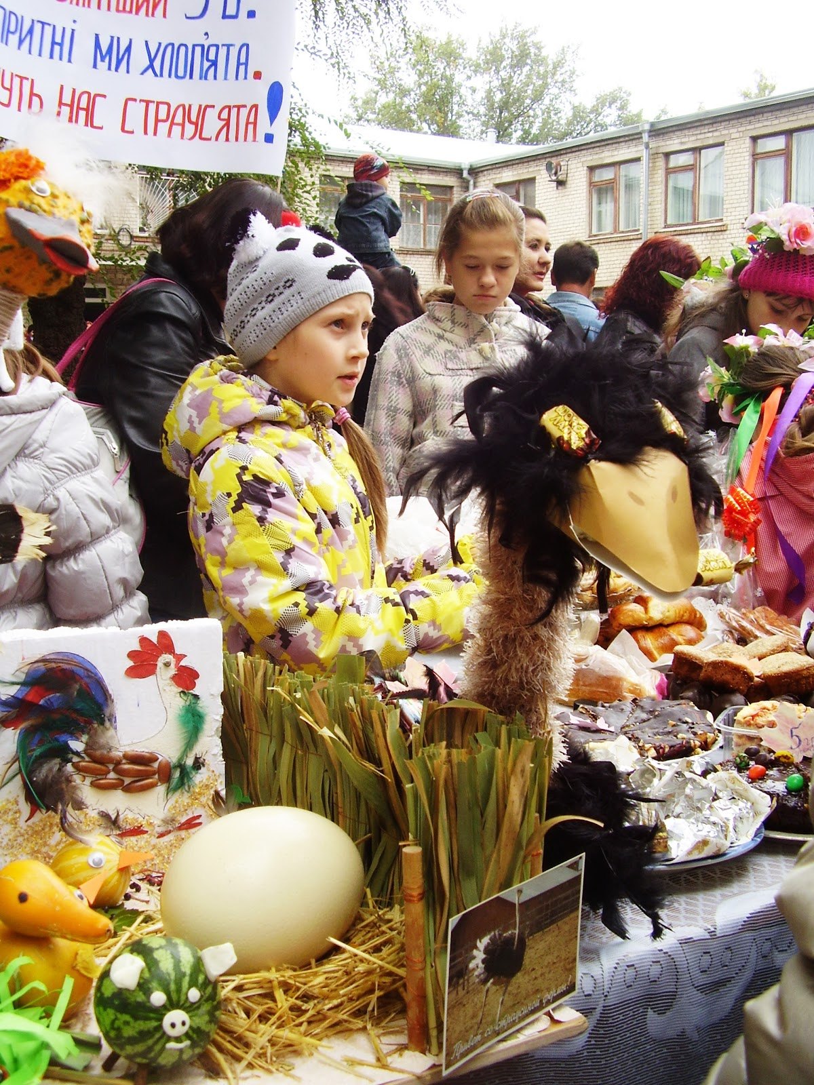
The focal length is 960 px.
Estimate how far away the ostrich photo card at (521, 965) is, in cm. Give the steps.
Edges: (583, 855), (444, 1075)
Real size: about 23.2 cm
Apparent size = sqrt((583 - 444)^2 + (1075 - 855)^2) = 260 px
Depth = focal length * real size / apparent size = 960 * 23.2 / 260 = 85.7 cm
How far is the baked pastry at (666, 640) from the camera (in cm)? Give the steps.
Edges: (641, 650), (696, 628)
Real size: about 12.8 cm
Apparent size = sqrt((696 - 641)^2 + (650 - 628)^2) = 59 px
Depth = focal length * real size / apparent size = 960 * 12.8 / 59 = 208.3 cm
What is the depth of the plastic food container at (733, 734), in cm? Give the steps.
Edges: (724, 711), (742, 752)
Real size: about 7.3 cm
Apparent size = sqrt((742 - 724)^2 + (752 - 711)^2) = 45 px
Depth = focal length * real size / apparent size = 960 * 7.3 / 45 = 155.7 cm
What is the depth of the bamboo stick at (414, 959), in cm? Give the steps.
Edges: (411, 841), (418, 1052)
Real size: about 18.8 cm
Apparent size = sqrt((418 - 411)^2 + (1052 - 841)^2) = 211 px
Depth = focal length * real size / apparent size = 960 * 18.8 / 211 = 85.5 cm
